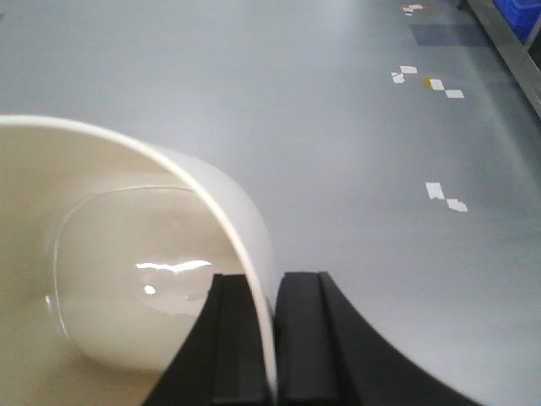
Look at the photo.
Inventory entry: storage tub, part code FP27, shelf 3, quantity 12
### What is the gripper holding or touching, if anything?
It seems to be gripping the rim of a smooth, off-white, rounded container.

### Estimate the distance between the camera and the floor @ x=338, y=127.
5.0 ft

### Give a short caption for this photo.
Pale rounded container above a grey surface

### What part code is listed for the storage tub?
FP27

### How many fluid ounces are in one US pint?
16 US fluid ounces

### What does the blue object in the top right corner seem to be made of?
It seems to be made of plastic.

